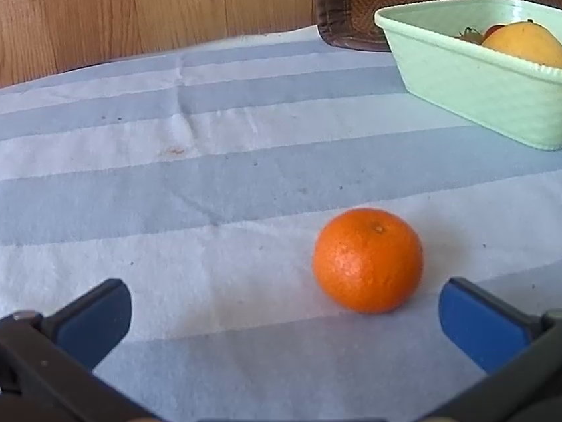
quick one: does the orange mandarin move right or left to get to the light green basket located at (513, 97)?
right
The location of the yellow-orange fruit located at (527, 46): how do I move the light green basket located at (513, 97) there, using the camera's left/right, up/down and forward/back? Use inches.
right by 0.4 inches, up by 1.2 inches, back by 0.0 inches
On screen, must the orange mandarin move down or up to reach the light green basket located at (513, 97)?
up
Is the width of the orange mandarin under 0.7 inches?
no
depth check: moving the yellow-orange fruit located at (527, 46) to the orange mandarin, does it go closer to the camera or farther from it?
closer
